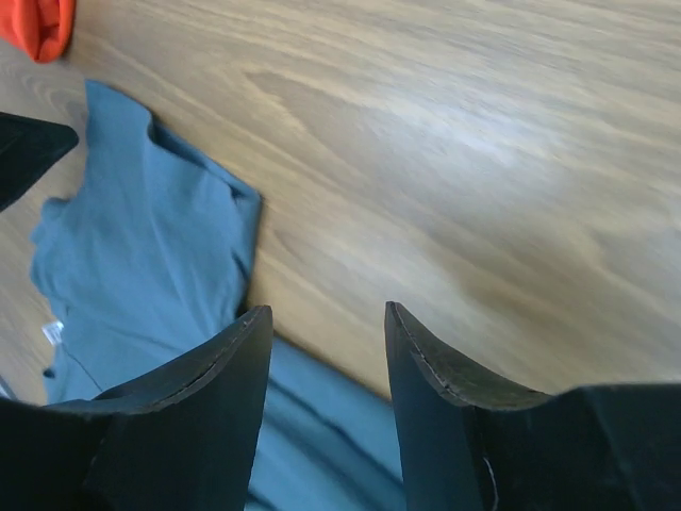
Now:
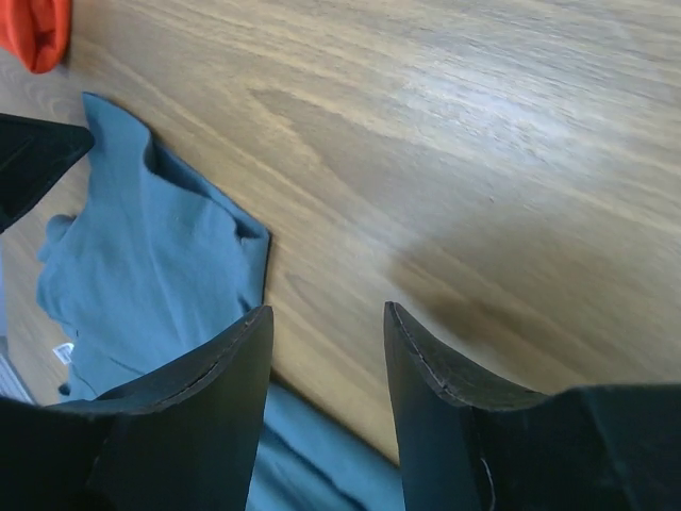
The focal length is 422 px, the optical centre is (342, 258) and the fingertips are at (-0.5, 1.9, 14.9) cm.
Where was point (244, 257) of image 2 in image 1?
[238, 219]
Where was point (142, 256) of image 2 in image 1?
[138, 227]
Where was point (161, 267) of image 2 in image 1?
[161, 231]
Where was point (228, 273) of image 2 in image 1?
[222, 233]
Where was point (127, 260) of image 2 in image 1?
[124, 232]
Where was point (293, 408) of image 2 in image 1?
[278, 348]
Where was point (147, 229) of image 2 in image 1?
[146, 200]
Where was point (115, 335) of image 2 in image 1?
[111, 303]
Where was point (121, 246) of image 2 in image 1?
[118, 220]
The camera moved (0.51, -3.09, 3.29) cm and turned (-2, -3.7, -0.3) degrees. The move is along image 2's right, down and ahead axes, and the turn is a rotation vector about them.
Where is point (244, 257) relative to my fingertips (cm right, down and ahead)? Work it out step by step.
Same point in image 1: (238, 219)
Lens distortion: small
Without the rotation = (238, 219) rotated by (2, 3.7, 0.3) degrees = (266, 204)
Parallax in y = 204 − 257 = -53 px
Pixels from centre = 204 − 258 = -54 px
Depth = (focal length × move down − pixels from centre × move ahead) ÷ parallax = (422 × (-3.09) − (-54) × 3.29) ÷ (-53) = (-1303.98 − (-177.66)) ÷ (-53) = -1126.32 ÷ (-53) = 21.3 cm
Right of the camera = (x − centre x) × depth ÷ focal length = (244 − 342) × 21.3 ÷ 422 = -4.9 cm
Down from the camera = (y − centre y) × depth ÷ focal length = (257 − 258) × 21.3 ÷ 422 = -0.1 cm
From the fingertips = (right, down, depth) − fingertips = (-4.9, -0.1, 21.3) − (-0.5, 1.9, 14.9) = (-4.4, -2.0, 6.4) cm
Would the fingertips close on that exact spot? no
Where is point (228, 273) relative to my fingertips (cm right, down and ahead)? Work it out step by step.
Same point in image 1: (222, 233)
Lens distortion: small
Without the rotation = (222, 233) rotated by (2, 3.7, 0.3) degrees = (251, 218)
Parallax in y = 218 − 273 = -55 px
Pixels from centre = 218 − 258 = -40 px
Depth = (focal length × move down − pixels from centre × move ahead) ÷ parallax = (422 × (-3.09) − (-40) × 3.29) ÷ (-55) = (-1303.98 − (-131.6)) ÷ (-55) = -1172.38 ÷ (-55) = 21.3 cm
Right of the camera = (x − centre x) × depth ÷ focal length = (228 − 342) × 21.3 ÷ 422 = -5.8 cm
Down from the camera = (y − centre y) × depth ÷ focal length = (273 − 258) × 21.3 ÷ 422 = 0.8 cm
From the fingertips = (right, down, depth) − fingertips = (-5.8, 0.8, 21.3) − (-0.5, 1.9, 14.9) = (-5.3, -1.1, 6.4) cm
Would the fingertips close on that exact spot? no
